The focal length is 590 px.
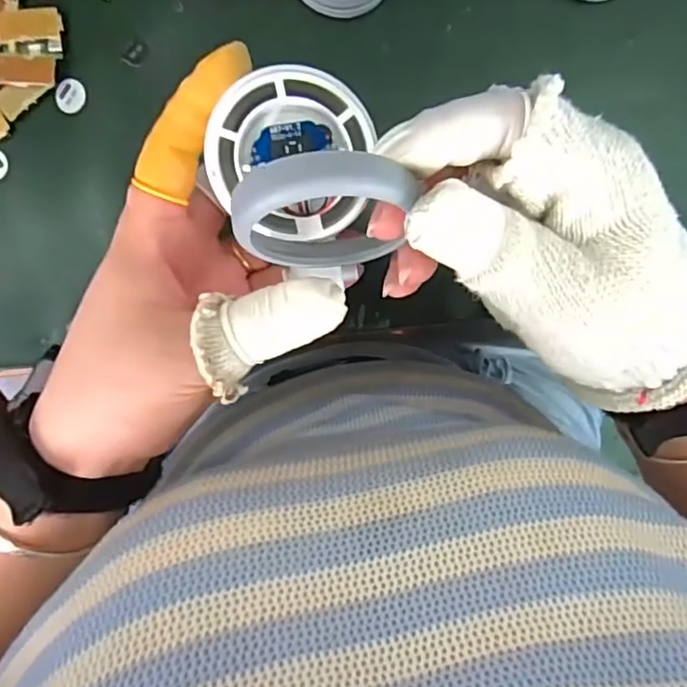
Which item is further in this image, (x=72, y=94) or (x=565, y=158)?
(x=72, y=94)

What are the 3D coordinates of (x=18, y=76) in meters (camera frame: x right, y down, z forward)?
(-0.162, -0.136, 0.318)

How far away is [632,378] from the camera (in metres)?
0.197

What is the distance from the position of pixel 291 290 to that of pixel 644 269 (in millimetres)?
115

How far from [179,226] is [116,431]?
78 millimetres

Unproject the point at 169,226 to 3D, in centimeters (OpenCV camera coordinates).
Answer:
(-6.1, -4.3, 22.1)

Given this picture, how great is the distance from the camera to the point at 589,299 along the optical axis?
0.173 m

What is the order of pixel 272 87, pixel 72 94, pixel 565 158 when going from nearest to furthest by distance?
1. pixel 565 158
2. pixel 272 87
3. pixel 72 94

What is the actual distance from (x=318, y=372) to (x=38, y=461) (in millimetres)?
190

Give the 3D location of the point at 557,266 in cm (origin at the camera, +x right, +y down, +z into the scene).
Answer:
(6.6, -2.4, 17.3)

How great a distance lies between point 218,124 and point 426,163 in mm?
71

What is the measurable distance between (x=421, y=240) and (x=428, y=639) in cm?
12.9

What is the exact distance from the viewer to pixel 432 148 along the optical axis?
0.169 meters

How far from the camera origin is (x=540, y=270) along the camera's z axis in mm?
172

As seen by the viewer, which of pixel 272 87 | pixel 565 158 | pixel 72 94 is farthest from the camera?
pixel 72 94

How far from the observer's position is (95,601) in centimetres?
21.4

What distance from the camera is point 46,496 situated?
0.230 m

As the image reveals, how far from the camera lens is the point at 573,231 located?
178 millimetres

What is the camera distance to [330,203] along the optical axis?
208 mm

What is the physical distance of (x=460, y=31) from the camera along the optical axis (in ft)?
1.053

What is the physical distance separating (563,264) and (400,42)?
206 mm

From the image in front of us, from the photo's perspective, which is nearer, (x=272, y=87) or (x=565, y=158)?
(x=565, y=158)
